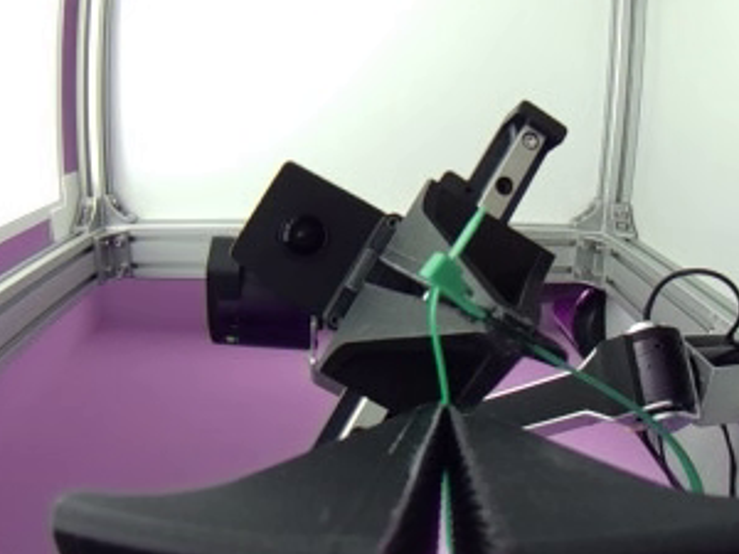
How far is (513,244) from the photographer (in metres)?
0.173

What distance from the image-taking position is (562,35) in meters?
0.691

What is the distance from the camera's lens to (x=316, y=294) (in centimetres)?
21.1

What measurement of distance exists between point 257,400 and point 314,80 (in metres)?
1.930

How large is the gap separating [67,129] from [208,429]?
1.748m

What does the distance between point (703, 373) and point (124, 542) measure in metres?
0.452

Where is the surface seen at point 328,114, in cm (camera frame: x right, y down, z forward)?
(-5.9, -22.0, 74.0)

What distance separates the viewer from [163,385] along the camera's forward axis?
250.1 centimetres

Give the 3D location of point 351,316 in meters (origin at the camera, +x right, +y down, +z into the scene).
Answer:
(-0.006, 0.012, 0.168)

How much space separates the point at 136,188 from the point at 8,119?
0.789 feet

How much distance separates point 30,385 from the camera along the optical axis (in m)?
2.396

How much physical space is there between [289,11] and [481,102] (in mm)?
293

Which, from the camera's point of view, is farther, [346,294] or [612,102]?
[612,102]

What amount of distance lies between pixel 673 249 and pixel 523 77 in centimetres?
31.1

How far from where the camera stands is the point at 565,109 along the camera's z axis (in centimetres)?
72.5

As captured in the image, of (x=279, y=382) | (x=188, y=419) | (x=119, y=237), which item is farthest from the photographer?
(x=279, y=382)

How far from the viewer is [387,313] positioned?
5.77 inches

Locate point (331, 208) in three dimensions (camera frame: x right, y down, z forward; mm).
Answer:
(-14, -25, 207)

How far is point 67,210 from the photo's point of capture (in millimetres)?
708

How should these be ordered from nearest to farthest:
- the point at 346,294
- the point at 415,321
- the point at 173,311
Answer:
the point at 415,321, the point at 346,294, the point at 173,311

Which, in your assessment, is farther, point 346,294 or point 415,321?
point 346,294

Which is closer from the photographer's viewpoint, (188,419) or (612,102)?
(612,102)

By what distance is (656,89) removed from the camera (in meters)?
0.624
